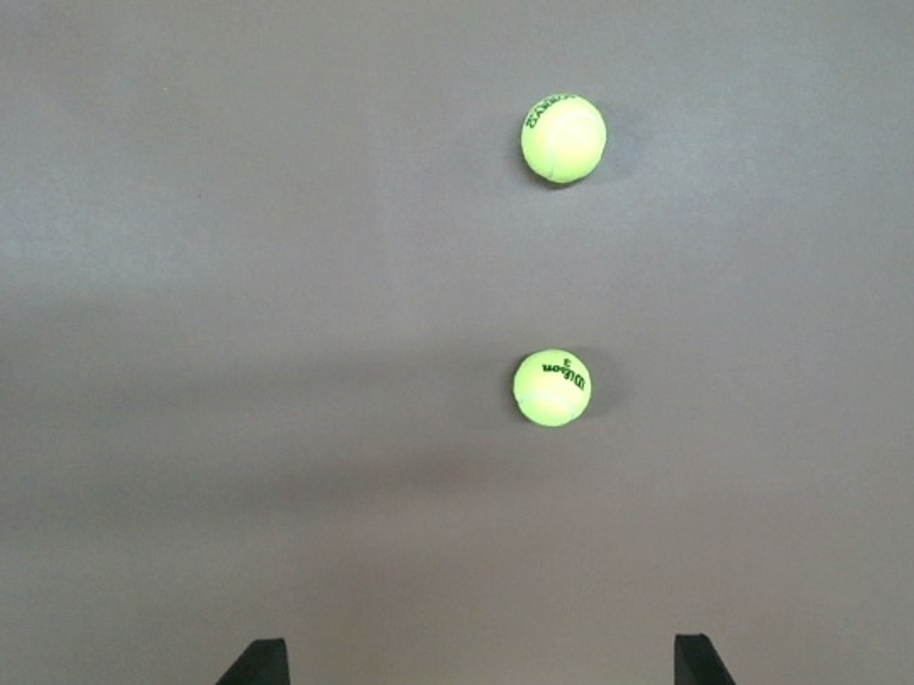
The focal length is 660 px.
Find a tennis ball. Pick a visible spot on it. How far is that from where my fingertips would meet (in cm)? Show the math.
Where the fingertips would meet: pixel (482, 646), depth ≈ 16.4 cm
Tennis ball: pixel (564, 134), depth ≈ 50.6 cm
Forward = object depth − fingertip depth = 50.6 − 16.4 = 34.2 cm
Right of the fingertips ≈ 4.1 cm
Down from the fingertips ≈ -27.2 cm
Straight-line distance = √(forward² + right² + down²) = √(34.2² + 4.1² + (-27.2)²) = 43.9 cm
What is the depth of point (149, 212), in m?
0.583
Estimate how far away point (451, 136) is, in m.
0.566
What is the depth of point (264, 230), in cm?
58.6
